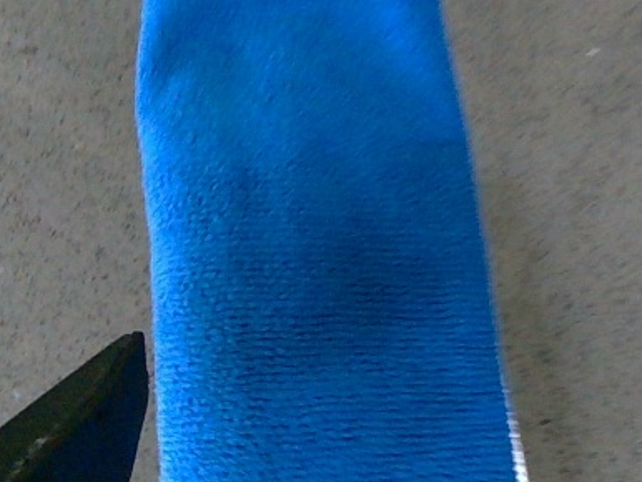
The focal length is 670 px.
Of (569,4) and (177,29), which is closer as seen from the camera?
(177,29)

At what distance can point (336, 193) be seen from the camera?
179 mm

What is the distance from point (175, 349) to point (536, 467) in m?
0.201

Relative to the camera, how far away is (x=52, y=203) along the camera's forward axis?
0.380 meters

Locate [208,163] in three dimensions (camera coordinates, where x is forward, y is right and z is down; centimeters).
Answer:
(18.0, -3.0, -2.1)

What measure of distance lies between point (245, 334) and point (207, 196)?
3.8 centimetres

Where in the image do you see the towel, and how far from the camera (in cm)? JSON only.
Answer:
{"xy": [320, 281], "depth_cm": 17.1}

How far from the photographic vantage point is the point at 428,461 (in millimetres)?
161

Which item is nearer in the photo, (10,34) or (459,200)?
(459,200)

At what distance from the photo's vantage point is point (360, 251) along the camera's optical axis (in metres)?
0.175

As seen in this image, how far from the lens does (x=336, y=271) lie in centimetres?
17.3

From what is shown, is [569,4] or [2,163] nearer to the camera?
[569,4]

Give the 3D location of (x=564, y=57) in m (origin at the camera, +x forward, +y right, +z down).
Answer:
(0.353, 0.133, -0.100)

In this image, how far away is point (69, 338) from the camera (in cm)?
35.5

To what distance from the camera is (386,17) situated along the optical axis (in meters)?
0.199

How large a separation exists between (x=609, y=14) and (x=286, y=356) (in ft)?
0.979

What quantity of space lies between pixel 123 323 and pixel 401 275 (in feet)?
0.718

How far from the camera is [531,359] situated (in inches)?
12.27
